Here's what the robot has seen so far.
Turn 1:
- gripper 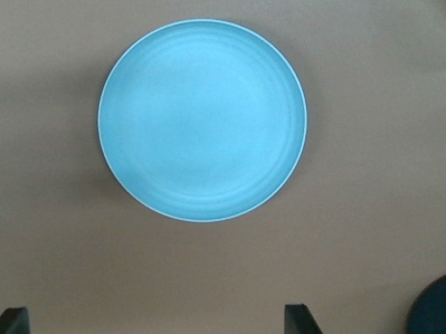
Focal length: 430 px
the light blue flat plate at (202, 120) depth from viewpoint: 0.43 m
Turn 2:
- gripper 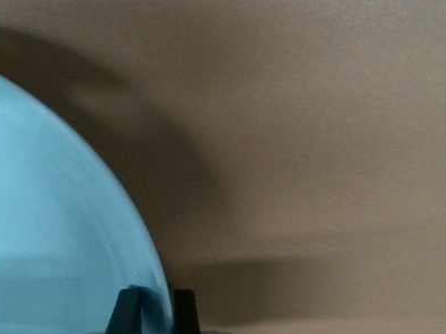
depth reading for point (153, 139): 0.14 m
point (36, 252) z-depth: 0.15 m
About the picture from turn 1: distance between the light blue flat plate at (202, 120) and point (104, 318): 0.27 m
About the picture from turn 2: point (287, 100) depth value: 0.14 m
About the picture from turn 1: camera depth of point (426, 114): 0.44 m
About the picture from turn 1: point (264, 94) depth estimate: 0.43 m
